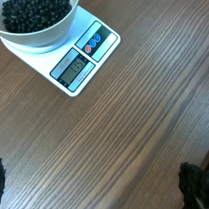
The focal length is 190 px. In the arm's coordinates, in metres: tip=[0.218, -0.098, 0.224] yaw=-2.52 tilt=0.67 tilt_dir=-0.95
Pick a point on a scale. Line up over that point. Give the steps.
Scale: pixel (83, 57)
Spot straight below the gripper: (94, 153)
Gap right in the image ~ -0.023 m
Gap up in the image ~ 0.171 m
Image right, in the arm's axes = (cos(yaw), sin(yaw)) = (cos(-2.52), sin(-2.52)) = (-0.813, -0.582)
Image up, in the arm's axes = (-sin(yaw), cos(yaw)) = (0.582, -0.813)
Move = gap right * image right + gap up * image up = -0.023 * (-0.813, -0.582) + 0.171 * (0.582, -0.813) = (0.118, -0.126) m
New position = tip + move = (0.218, -0.098) + (0.118, -0.126) = (0.336, -0.224) m
Distance to move = sqrt(0.118**2 + (-0.126)**2) = 0.173 m
Lined up before the move (within 0.02 m)? 0.173 >= 0.02, so no
